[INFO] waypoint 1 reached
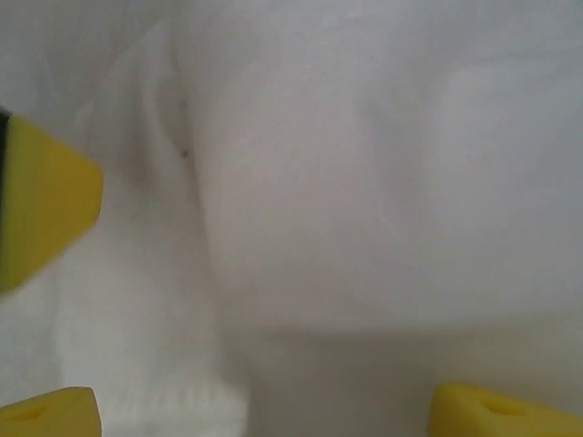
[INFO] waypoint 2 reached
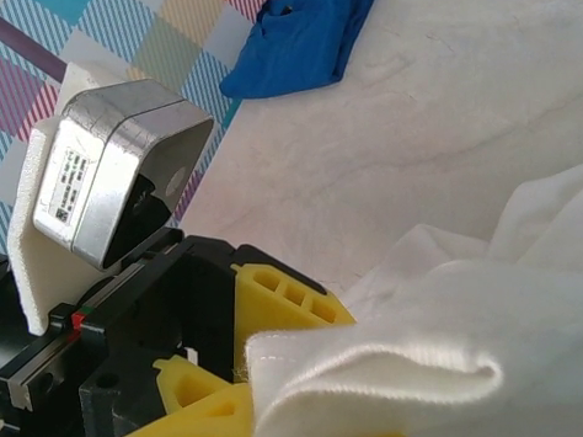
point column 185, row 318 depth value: 18.7 cm
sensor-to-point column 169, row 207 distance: 15.4 cm
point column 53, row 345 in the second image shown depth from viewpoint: 13.5 cm
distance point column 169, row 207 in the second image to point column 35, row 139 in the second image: 4.6 cm
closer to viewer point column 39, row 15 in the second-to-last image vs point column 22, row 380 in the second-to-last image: Point column 22, row 380 in the second-to-last image
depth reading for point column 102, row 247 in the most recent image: 12.6 cm
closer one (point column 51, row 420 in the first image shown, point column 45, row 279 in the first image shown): Point column 51, row 420 in the first image shown
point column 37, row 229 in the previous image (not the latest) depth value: 9.0 cm
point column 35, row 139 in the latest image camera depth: 12.1 cm
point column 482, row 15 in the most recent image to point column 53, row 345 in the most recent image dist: 44.7 cm
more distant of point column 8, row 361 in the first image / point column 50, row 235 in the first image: Point column 8, row 361 in the first image
